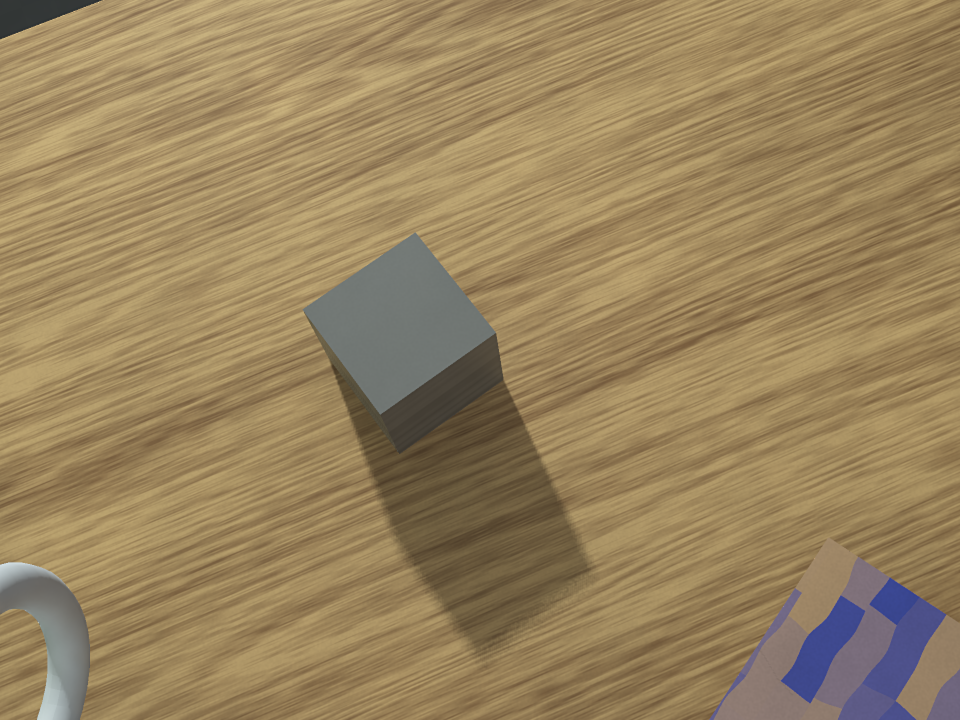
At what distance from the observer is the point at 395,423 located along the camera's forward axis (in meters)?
0.319

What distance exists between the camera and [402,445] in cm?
33.6

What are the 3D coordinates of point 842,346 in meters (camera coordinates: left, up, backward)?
(-0.101, 0.004, -0.342)

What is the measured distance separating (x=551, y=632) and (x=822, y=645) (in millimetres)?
69

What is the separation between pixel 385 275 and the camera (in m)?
0.320

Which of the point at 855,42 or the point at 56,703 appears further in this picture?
the point at 855,42

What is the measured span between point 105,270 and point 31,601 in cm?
12.9

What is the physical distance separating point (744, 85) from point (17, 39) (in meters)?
0.234

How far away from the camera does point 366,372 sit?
1.020ft

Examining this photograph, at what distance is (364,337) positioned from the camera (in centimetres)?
31.4

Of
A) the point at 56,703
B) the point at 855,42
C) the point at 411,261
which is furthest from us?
the point at 855,42

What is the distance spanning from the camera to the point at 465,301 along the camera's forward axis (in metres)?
0.316

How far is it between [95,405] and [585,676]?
0.519 feet

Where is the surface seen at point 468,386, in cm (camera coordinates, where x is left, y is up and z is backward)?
(0.3, -0.7, -33.2)

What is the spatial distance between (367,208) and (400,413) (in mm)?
81

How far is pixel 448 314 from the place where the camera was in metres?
0.315

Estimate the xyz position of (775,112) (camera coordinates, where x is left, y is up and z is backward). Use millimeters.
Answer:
(-89, 75, -369)

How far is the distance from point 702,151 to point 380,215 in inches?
3.87

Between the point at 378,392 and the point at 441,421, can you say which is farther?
the point at 441,421

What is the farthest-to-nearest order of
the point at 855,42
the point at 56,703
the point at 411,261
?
1. the point at 855,42
2. the point at 411,261
3. the point at 56,703

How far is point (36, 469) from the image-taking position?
347 mm

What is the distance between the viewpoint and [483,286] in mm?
356
